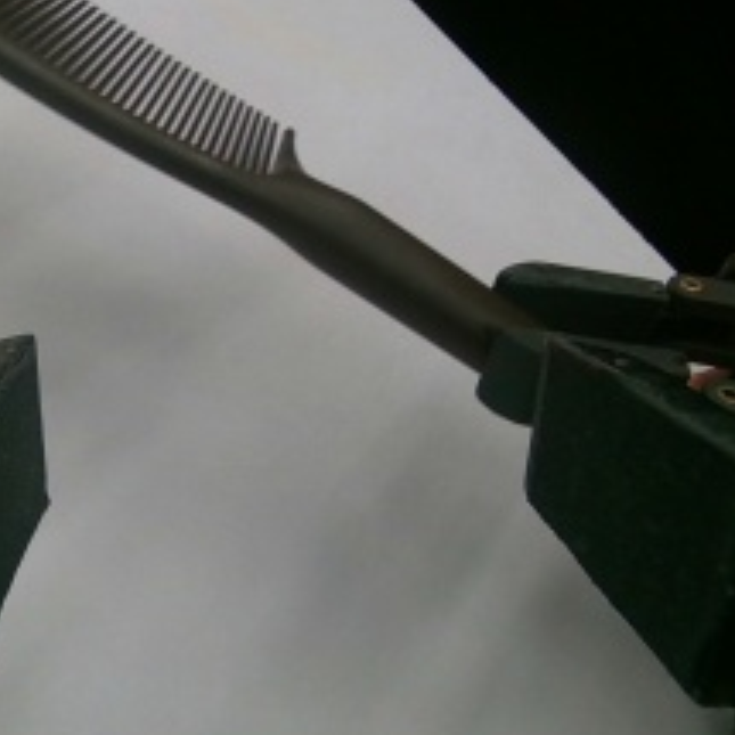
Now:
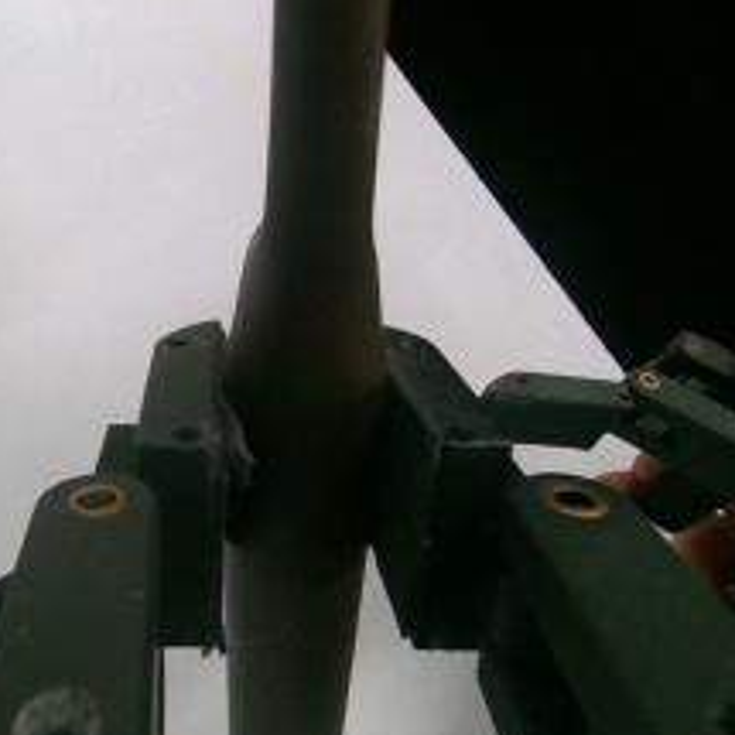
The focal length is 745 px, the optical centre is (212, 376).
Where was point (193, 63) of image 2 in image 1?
[174, 0]
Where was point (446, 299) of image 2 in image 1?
[460, 201]
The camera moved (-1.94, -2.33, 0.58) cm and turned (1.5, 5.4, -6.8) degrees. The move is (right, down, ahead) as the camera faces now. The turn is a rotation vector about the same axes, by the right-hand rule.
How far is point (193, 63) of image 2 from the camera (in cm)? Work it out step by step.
Same point in image 1: (174, 0)
Lens distortion: small
With the camera's turn undone = (174, 0) rotated by (-1.5, -5.4, 6.8) degrees = (148, 16)
Shift in y = 16 - 63 = -47 px
Pixels from centre = 16 - 376 = -360 px
Depth = (focal length * move down - pixels from centre * move ahead) / shift = (745 * (-2.33) - (-360) * 0.58) / (-47) = (-1735.85 - (-208.8)) / (-47) = -1527.05 / (-47) = 32.5 cm
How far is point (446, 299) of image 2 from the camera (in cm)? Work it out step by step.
Same point in image 1: (460, 201)
Lens distortion: small
With the camera's turn undone = (460, 201) rotated by (-1.5, -5.4, 6.8) degrees = (400, 251)
Shift in y = 251 - 299 = -48 px
Pixels from centre = 251 - 376 = -125 px
Depth = (focal length * move down - pixels from centre * move ahead) / shift = (745 * (-2.33) - (-125) * 0.58) / (-48) = (-1735.85 - (-72.5)) / (-48) = -1663.35 / (-48) = 34.7 cm
